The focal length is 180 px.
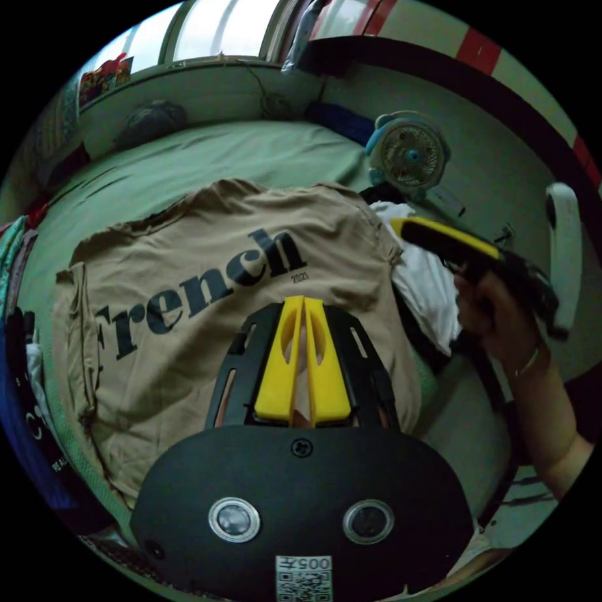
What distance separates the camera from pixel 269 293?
349 mm

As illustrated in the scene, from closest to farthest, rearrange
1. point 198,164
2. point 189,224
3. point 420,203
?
point 189,224
point 198,164
point 420,203

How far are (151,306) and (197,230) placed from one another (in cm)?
21.0

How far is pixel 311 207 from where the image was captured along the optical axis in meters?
0.441

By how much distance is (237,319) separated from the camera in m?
0.314

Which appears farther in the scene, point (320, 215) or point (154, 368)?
point (320, 215)

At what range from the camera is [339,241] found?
1.354ft

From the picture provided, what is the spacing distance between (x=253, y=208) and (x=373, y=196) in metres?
0.423

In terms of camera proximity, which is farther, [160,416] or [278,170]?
[278,170]

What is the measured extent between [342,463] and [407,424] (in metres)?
0.380

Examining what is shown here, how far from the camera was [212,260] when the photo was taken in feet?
1.173

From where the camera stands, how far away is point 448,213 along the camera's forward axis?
86.6cm

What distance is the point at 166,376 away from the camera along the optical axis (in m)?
0.236

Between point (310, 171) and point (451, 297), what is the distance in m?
0.677

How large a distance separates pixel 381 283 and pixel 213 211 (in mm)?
453

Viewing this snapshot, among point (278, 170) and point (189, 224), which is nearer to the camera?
point (189, 224)

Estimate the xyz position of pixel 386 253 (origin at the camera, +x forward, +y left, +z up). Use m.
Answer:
(0.391, -0.198, 0.113)

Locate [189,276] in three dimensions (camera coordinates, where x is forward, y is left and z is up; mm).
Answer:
(333, 227, 53)

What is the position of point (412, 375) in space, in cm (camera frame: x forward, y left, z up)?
(32.7, -23.9, -15.8)

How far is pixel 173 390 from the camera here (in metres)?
0.237

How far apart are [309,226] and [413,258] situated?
0.290 m

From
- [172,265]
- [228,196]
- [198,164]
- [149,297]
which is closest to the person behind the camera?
[149,297]

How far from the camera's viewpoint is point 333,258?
1.319 feet
